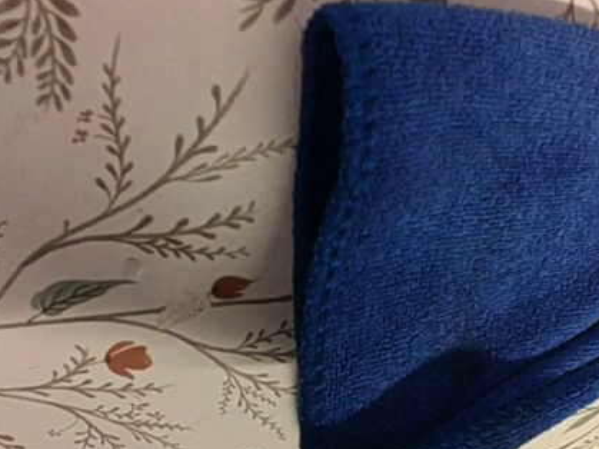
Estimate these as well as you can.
**Estimate the camera's range to the spot at pixel (436,402). In inches, please. No need to be exact. Return JSON.**
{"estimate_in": 5}

**Is the spot at pixel (388,216) located more distant from the camera compared to the spot at pixel (69,6)? Return JSON.**
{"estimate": true}

**Please report the distance between the lens and the spot at pixel (107,29). In inches, please. No need to be exact. Return JSON.**
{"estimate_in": 3}

**Measure the spot at pixel (107,29) to the spot at pixel (126,345), straight line. In inches, please. No need to be exact. Return JSON.**
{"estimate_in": 3}

**The spot at pixel (9,50) is less than 6.1 inches from camera, true? Return JSON.**
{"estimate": true}

**The spot at pixel (388,216) to the spot at pixel (69,6), how far, in inches? No need to be exact. Return JSON.**
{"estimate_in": 3}

**Which object, the spot at pixel (86,95) or the spot at pixel (126,345), has more distance to the camera? Return JSON.**
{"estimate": "spot at pixel (126,345)"}

